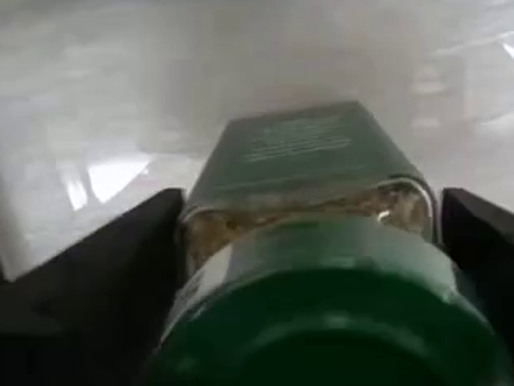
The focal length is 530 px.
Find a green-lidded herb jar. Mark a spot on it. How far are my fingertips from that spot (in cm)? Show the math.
Where the fingertips would meet: at (318, 216), depth ≈ 11.0 cm
Green-lidded herb jar: at (325, 322), depth ≈ 5.9 cm
Ahead = object depth - fingertip depth = 5.9 - 11.0 = -5.1 cm
Right of the fingertips ≈ -0.4 cm
Down from the fingertips ≈ 0.3 cm
Total distance = √(ahead² + right² + down²) = √((-5.1)² + (-0.4)² + 0.3²) = 5.1 cm
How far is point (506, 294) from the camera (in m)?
0.08
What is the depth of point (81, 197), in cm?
17.3
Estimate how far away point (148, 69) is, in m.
0.16
